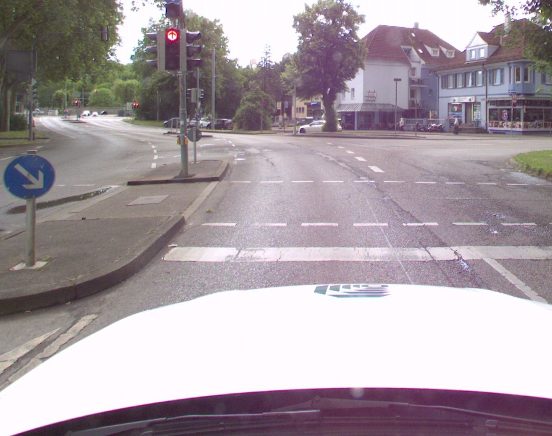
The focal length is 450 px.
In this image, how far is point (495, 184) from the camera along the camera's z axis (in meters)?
9.60

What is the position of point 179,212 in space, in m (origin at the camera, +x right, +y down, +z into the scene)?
(-1.41, -0.13, 7.42)

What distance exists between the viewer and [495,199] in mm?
8059

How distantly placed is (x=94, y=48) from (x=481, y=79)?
36480 mm

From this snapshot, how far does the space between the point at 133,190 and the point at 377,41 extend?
5251 cm

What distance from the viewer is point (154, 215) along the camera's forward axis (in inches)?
265

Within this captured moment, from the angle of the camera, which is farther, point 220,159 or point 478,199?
point 220,159

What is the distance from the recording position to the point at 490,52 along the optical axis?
42247mm

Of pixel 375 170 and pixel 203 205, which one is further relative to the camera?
pixel 375 170

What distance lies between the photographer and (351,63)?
32.1 meters

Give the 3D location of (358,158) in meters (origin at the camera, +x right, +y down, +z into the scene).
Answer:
(2.94, -2.02, 15.74)

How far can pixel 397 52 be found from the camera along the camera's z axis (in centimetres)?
5488

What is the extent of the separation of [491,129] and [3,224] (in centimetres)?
4444

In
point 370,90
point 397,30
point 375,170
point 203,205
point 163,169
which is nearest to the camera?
point 203,205

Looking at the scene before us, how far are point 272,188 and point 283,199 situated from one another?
4.80ft

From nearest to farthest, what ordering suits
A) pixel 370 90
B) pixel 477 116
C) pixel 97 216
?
1. pixel 97 216
2. pixel 477 116
3. pixel 370 90

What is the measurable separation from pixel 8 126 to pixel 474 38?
46.8m

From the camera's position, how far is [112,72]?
180 feet

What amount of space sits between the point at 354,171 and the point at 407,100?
47.0 metres

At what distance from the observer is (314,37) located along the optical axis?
31463mm

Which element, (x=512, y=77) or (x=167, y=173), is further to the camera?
(x=512, y=77)

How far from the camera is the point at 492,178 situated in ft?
34.6

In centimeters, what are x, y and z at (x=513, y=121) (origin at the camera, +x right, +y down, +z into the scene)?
(2279, -870, 3997)
